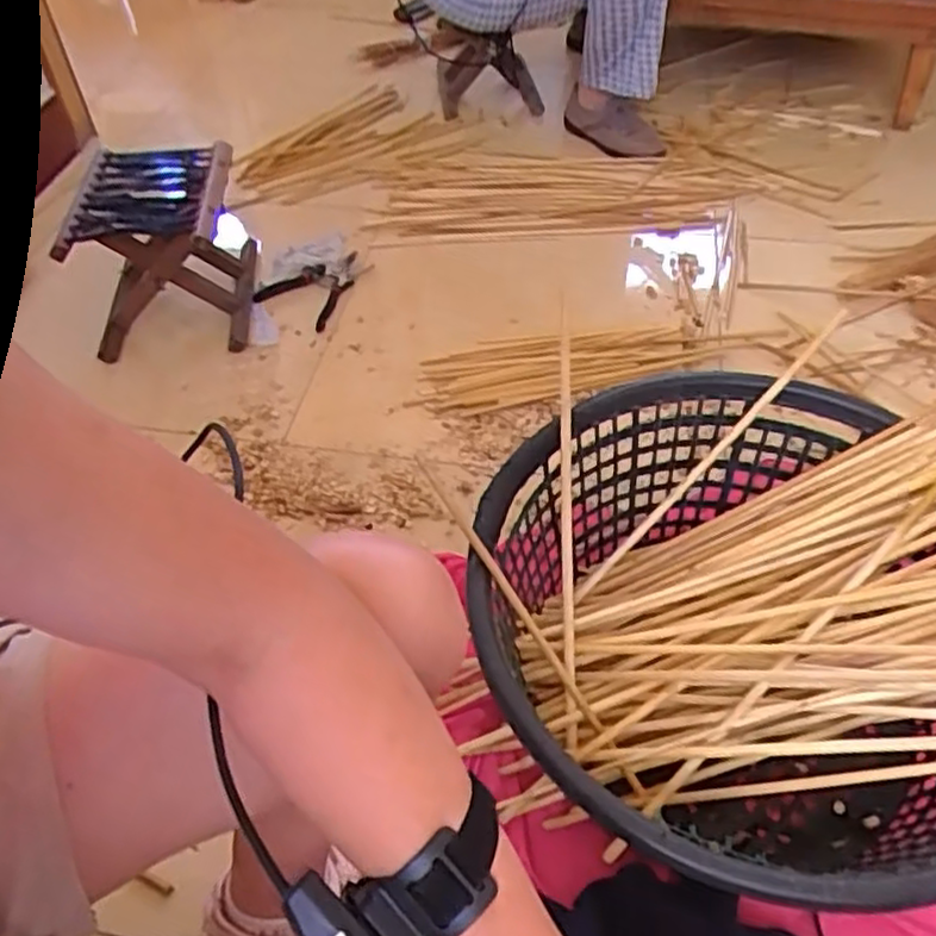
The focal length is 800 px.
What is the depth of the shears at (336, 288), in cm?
134.4
